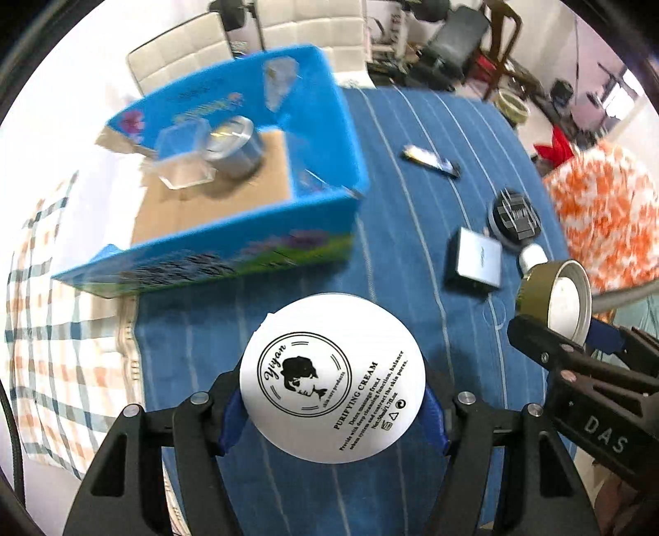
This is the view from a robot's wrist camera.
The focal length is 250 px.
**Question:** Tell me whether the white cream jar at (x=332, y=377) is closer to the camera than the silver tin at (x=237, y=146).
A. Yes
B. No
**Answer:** A. Yes

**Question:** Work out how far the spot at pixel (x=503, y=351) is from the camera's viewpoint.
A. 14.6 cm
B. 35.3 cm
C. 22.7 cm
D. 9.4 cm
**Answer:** C. 22.7 cm

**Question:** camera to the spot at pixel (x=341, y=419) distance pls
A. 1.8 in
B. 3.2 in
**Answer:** B. 3.2 in

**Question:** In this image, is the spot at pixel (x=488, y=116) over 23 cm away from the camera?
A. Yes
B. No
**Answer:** A. Yes

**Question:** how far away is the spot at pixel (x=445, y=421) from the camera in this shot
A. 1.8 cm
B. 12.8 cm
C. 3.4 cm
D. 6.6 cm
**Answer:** D. 6.6 cm

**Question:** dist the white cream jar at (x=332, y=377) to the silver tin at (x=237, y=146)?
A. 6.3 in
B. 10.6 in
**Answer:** B. 10.6 in

